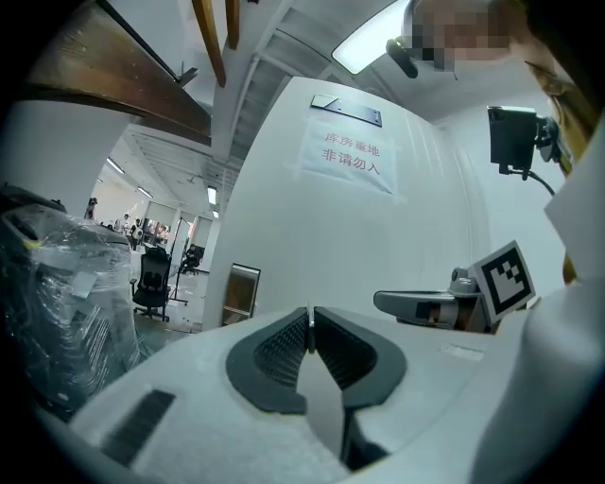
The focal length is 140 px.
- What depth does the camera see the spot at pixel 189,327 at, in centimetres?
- 151.0 cm from the camera.
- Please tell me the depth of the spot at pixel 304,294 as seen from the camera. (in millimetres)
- Approximately 326 mm.
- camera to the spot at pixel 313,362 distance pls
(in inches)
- Looks like 11.6 in.
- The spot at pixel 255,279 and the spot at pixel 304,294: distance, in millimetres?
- About 121 mm.
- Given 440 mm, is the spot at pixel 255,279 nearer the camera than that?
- yes
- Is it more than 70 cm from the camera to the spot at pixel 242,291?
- no
